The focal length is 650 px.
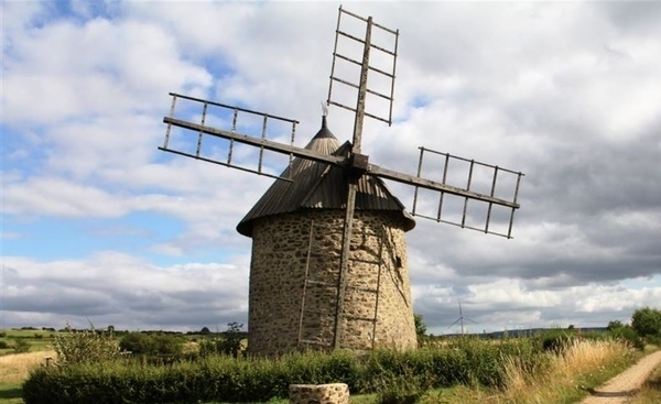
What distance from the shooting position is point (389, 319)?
1738cm

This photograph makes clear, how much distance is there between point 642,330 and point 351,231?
776 inches

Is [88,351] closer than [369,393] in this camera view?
No

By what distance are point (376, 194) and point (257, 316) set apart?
15.4 ft

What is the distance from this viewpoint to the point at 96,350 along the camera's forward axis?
683 inches

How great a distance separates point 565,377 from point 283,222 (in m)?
7.87

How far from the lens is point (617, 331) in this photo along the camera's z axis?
83.3ft

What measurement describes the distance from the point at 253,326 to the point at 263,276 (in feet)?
4.79

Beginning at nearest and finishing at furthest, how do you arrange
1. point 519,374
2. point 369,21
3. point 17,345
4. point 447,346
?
1. point 519,374
2. point 447,346
3. point 369,21
4. point 17,345

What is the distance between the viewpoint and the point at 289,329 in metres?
16.8

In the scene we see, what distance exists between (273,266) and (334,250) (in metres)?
1.80

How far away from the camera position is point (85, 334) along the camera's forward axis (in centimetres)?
1783

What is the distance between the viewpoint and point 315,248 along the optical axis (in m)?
16.9

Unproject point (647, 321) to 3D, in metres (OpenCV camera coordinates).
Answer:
(14.84, 5.63, 30.59)

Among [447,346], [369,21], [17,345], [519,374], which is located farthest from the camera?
[17,345]

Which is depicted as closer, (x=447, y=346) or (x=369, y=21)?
(x=447, y=346)

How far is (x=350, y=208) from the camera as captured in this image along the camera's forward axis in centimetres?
1681

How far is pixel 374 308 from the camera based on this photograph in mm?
16938

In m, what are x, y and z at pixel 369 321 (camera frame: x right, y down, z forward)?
(1.01, 3.09, 16.83)

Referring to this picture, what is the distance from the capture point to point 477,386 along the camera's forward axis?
39.4 ft

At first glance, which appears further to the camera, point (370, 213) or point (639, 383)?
point (370, 213)

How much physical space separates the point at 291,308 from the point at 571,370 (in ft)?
22.5

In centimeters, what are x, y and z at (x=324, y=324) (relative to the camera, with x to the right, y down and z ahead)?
(-15, 310, 1653)
